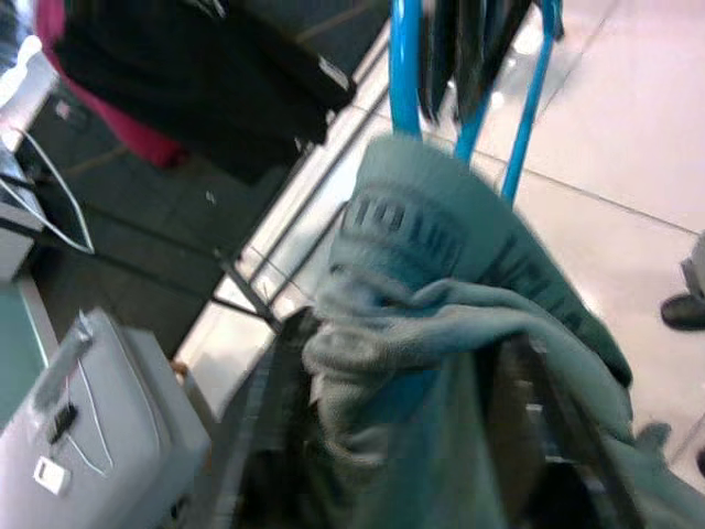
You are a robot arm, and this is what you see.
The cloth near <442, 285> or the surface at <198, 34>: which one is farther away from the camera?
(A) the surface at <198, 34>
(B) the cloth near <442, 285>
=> A
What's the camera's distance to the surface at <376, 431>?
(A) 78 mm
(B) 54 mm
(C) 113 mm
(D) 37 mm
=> A
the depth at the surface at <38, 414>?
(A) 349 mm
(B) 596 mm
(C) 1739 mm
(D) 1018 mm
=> D
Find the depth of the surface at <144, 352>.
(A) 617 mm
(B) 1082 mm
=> B
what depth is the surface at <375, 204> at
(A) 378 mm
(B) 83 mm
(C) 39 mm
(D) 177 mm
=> B
